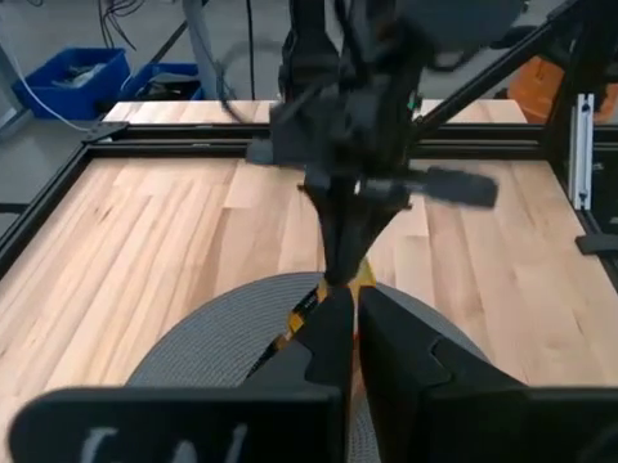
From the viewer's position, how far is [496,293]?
1.503 feet

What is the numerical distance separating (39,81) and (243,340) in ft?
9.51

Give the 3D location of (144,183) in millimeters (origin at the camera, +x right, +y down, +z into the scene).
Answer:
(-250, -74, 640)

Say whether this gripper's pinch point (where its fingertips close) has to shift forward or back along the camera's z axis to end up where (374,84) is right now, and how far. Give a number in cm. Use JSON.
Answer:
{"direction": "forward", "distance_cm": 14.7}

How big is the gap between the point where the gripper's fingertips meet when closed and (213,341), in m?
0.36

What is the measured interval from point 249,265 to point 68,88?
8.035 ft

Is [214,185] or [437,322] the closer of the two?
[437,322]

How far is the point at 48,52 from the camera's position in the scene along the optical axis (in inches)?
117.71

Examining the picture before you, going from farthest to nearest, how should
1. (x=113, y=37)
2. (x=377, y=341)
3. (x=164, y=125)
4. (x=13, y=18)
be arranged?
(x=13, y=18)
(x=113, y=37)
(x=164, y=125)
(x=377, y=341)

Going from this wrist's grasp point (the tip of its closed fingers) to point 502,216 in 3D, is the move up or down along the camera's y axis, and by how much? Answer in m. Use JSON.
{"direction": "up", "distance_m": 0.040}

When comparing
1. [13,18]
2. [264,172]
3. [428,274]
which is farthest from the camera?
[13,18]

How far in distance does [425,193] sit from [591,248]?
0.37 meters

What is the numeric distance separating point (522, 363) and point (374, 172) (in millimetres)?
266

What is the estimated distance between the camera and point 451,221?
1.786 feet

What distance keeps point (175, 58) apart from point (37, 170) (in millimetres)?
1321

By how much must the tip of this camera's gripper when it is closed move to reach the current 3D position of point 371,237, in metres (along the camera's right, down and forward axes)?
(0.033, -0.016, 0.194)

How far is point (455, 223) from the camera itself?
1.779ft

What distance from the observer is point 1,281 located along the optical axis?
0.52 meters

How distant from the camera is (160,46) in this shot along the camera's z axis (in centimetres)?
315.0

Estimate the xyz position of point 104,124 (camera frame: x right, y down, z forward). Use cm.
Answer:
(-35.6, -18.8, 73.3)

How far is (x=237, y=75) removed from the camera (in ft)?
9.15

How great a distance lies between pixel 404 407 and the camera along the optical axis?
67 mm

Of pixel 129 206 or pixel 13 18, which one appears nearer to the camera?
pixel 129 206

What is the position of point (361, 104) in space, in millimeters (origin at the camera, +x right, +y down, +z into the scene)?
(29, -70, 231)

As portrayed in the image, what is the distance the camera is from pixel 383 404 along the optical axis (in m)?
0.08

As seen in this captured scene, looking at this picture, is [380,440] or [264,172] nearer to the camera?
[380,440]

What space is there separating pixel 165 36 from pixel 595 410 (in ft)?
12.44
